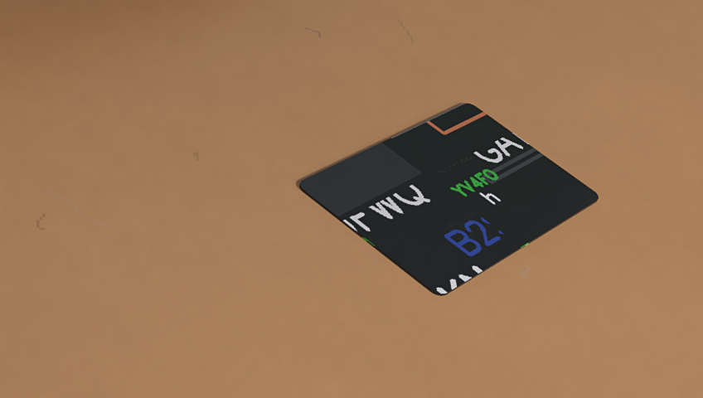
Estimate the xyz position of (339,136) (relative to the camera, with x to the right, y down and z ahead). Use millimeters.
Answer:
(-4, -19, 490)

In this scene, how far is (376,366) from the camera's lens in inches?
16.32

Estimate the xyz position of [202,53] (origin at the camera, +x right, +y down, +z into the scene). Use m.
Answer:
(-0.045, -0.044, 0.503)

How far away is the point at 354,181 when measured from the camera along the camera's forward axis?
1.551 feet

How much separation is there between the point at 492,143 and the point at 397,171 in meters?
0.041

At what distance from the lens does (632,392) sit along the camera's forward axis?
437 millimetres

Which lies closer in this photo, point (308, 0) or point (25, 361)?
point (25, 361)

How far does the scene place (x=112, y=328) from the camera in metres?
0.397

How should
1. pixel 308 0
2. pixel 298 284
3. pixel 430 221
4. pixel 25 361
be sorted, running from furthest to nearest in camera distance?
pixel 308 0 → pixel 430 221 → pixel 298 284 → pixel 25 361

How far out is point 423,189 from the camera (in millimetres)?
480

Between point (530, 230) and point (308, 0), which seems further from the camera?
point (308, 0)

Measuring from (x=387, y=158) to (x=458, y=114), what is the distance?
0.041 metres

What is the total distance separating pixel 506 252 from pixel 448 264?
2.1 cm

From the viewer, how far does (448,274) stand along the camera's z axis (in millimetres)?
452

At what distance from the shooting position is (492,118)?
1.711 ft

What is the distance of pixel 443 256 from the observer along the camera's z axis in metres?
0.457

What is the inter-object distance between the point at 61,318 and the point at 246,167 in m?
0.089

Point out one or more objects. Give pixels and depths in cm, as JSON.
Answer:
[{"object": "card", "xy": [449, 196], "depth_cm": 48.1}]
